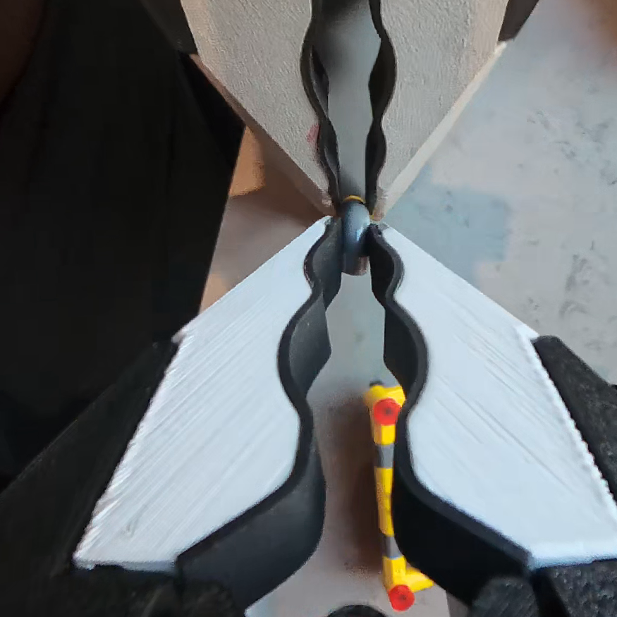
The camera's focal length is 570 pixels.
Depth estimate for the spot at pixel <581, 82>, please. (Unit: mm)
about 155 mm

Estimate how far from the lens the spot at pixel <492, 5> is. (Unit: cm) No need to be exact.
about 10 cm

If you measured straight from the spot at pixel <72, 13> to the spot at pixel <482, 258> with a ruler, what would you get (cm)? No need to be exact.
about 20 cm

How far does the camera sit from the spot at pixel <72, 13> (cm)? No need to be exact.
about 25 cm

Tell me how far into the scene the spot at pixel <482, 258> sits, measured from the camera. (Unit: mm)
about 170 mm

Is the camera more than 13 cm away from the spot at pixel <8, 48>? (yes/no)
yes

